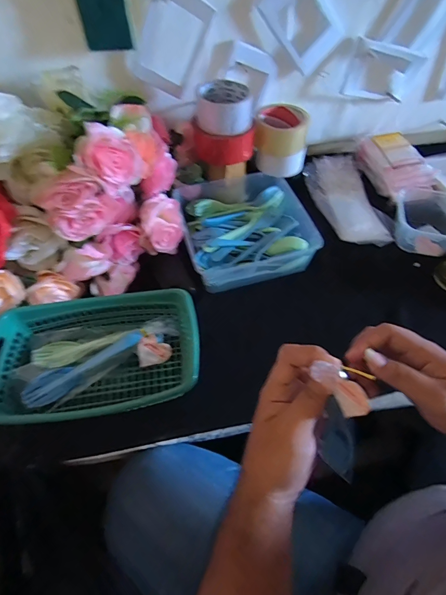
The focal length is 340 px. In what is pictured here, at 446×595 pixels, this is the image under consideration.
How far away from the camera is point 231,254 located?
1.829ft

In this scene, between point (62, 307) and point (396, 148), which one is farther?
point (396, 148)

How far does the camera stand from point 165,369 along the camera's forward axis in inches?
18.35

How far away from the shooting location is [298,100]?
0.62 m

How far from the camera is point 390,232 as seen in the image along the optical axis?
0.59 m

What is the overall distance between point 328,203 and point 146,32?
41.6 centimetres

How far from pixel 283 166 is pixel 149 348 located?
15.93 inches

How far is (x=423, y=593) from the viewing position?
276 mm

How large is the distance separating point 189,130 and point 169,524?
0.57 meters

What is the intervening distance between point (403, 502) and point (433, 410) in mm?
215

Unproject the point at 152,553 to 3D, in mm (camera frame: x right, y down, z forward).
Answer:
(-77, 281, 397)

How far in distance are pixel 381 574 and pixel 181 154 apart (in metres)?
0.62

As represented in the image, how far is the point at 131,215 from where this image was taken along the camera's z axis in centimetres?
51.2

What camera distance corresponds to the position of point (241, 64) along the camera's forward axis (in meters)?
0.55

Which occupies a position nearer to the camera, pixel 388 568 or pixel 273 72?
pixel 388 568

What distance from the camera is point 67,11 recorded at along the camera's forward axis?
454 millimetres

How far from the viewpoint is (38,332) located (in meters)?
0.48

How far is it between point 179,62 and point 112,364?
1.562 ft

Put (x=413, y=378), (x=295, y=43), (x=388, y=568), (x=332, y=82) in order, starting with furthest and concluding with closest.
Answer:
(x=332, y=82) → (x=295, y=43) → (x=388, y=568) → (x=413, y=378)

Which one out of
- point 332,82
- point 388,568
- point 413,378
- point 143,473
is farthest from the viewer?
point 332,82

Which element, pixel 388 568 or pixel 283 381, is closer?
pixel 283 381

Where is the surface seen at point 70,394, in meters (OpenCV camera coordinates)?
(-0.198, 0.126, 0.464)

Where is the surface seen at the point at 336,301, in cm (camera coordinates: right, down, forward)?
(19.4, 0.6, 56.7)
